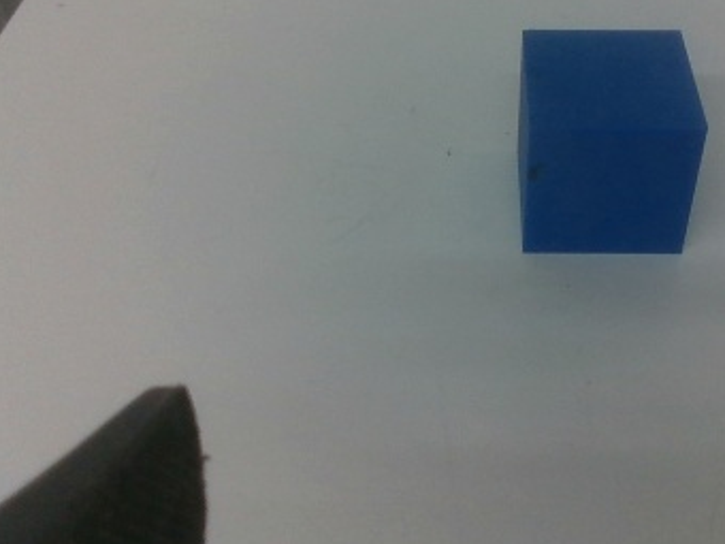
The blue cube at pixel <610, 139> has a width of 4.9 centimeters.
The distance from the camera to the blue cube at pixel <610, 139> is 25.7 centimeters.
